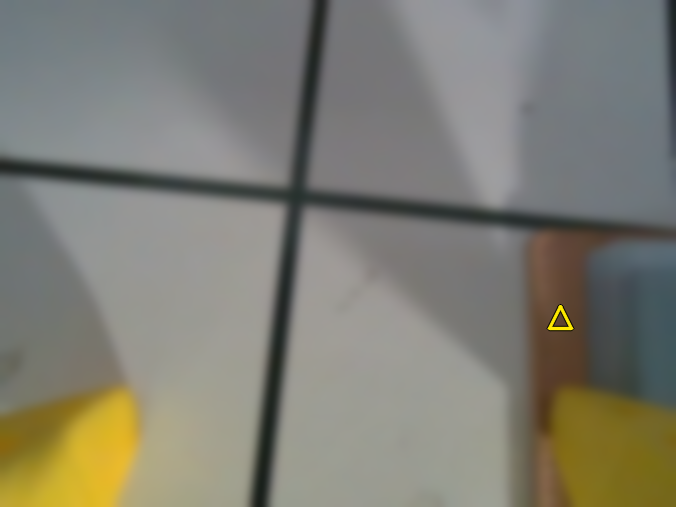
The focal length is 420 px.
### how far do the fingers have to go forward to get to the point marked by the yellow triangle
Around 0.4 inches.

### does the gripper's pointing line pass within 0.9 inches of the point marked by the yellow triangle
No.

